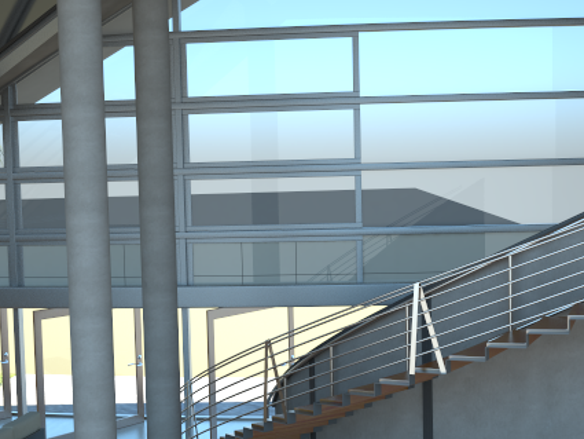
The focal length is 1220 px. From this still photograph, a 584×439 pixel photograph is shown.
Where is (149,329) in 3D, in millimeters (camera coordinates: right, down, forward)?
(-1533, 1180, 13005)

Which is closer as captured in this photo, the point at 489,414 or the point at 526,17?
the point at 489,414

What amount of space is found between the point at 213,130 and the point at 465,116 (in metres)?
3.44

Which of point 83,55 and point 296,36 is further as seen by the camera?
point 296,36

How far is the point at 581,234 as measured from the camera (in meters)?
11.3

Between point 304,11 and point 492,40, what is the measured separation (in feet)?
8.42

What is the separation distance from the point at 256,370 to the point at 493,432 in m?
6.34

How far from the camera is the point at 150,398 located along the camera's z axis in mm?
13036

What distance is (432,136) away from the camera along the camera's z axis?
16621 millimetres

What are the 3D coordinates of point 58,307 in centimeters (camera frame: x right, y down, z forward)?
(-330, 124, 1711)

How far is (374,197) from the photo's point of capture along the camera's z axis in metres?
16.7

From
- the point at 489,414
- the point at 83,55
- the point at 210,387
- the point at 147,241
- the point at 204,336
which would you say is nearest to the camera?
the point at 83,55

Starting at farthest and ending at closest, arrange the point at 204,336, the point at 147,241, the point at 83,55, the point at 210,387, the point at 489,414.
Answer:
the point at 204,336 → the point at 210,387 → the point at 147,241 → the point at 489,414 → the point at 83,55

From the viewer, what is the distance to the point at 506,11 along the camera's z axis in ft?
54.4

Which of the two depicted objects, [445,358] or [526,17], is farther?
[526,17]

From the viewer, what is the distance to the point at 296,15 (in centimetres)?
1671

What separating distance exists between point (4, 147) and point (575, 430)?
9.62 m

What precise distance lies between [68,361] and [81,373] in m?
6.96

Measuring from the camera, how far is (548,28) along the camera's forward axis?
16578mm

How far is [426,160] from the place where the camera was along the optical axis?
16647 millimetres

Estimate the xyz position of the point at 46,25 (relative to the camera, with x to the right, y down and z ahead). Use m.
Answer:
(-3.10, -2.43, 15.48)

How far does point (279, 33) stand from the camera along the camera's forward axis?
16.7 m

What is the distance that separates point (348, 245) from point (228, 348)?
7.21 feet
